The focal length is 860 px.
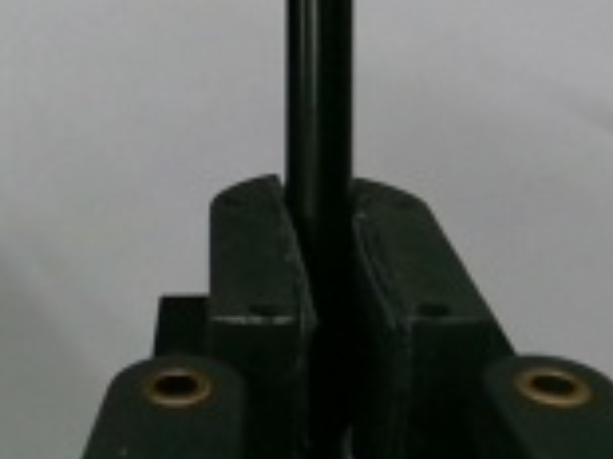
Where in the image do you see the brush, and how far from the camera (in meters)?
(318, 1), 0.080 meters

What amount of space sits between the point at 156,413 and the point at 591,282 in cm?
19.1

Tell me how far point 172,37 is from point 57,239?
4.33 inches

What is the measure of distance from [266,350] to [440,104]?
0.230 m

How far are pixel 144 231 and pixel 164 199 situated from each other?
0.55 inches

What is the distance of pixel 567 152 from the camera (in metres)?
0.272

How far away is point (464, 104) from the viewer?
0.954ft

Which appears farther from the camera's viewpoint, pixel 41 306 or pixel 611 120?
pixel 611 120

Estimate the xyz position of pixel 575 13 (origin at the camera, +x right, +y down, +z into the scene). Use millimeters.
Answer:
(100, -81, 327)

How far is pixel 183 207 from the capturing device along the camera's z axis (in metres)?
0.259

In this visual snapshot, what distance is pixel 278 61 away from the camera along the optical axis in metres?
0.312

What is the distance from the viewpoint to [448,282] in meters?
0.078

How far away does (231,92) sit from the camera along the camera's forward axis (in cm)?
30.0

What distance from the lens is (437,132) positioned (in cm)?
28.1

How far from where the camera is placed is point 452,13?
0.331 meters

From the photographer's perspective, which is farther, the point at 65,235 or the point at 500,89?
the point at 500,89

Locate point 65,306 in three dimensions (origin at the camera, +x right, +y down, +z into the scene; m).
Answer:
(-0.067, 0.021, 0.233)
